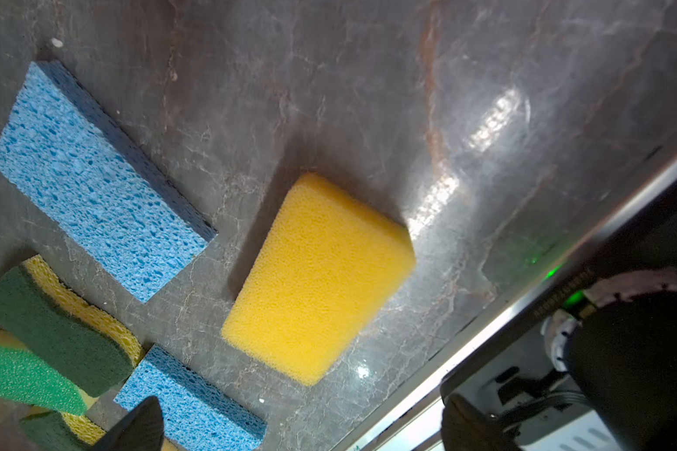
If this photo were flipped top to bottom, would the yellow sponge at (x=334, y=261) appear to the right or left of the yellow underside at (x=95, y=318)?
right
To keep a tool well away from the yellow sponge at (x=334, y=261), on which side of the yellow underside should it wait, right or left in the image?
left
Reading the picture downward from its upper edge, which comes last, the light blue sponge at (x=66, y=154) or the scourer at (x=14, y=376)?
the scourer
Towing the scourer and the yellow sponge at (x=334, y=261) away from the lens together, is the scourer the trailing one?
no
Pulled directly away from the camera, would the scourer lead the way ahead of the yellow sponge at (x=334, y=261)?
yes
